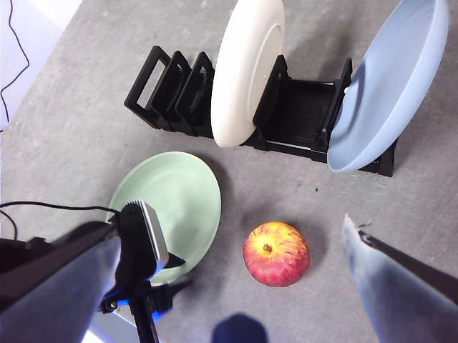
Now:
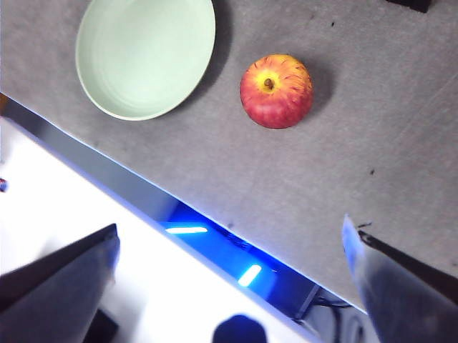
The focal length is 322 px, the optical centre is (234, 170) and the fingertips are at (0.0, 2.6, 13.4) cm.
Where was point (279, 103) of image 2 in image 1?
[278, 266]
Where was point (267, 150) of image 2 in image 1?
[276, 307]
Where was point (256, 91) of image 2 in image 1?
[257, 256]
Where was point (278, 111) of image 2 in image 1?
[278, 273]
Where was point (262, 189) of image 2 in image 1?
out of view
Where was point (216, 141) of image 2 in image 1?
[228, 300]
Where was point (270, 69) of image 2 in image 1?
[267, 236]
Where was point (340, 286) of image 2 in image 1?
out of view
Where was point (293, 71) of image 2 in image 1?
[286, 237]
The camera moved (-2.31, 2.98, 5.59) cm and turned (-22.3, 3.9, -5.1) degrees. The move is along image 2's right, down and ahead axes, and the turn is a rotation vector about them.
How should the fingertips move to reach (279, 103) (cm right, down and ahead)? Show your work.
Same point in image 1: (278, 266)
Lens distortion: small
Corrected for the turn = (278, 266) rotated by (22.3, -3.9, 5.1) degrees = (252, 140)
Disparity in y = 140 - 103 = 37 px
Pixels from centre = 140 - 170 = -30 px
Depth = (focal length × move down - pixels from centre × move ahead) / disparity = (322 × 2.98 - (-30) × 5.59) / 37 = (959.56 - (-167.7)) / 37 = 1127.26 / 37 = 30.5 cm
Right of the camera = (x - centre x) × depth / focal length = (279 - 234) × 30.5 / 322 = 4.3 cm
Down from the camera = (y - centre y) × depth / focal length = (103 - 170) × 30.5 / 322 = -6.3 cm
Offset = (right, down, depth) - fingertips = (4.3, -6.3, 30.5) - (0.0, 2.6, 13.4) = (4.3, -8.9, 17.1) cm
Between the fingers? no
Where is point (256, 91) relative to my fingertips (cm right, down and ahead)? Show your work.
Same point in image 1: (257, 256)
Lens distortion: small
Corrected for the turn = (257, 256) rotated by (22.3, -3.9, 5.1) degrees = (233, 129)
Disparity in y = 129 - 91 = 38 px
Pixels from centre = 129 - 170 = -41 px
Depth = (focal length × move down - pixels from centre × move ahead) / disparity = (322 × 2.98 - (-41) × 5.59) / 38 = (959.56 - (-229.19)) / 38 = 1188.75 / 38 = 31.3 cm
Right of the camera = (x - centre x) × depth / focal length = (256 - 234) × 31.3 / 322 = 2.1 cm
Down from the camera = (y - centre y) × depth / focal length = (91 - 170) × 31.3 / 322 = -7.7 cm
Offset = (right, down, depth) - fingertips = (2.1, -7.7, 31.3) - (0.0, 2.6, 13.4) = (2.1, -10.3, 17.9) cm
Between the fingers? no
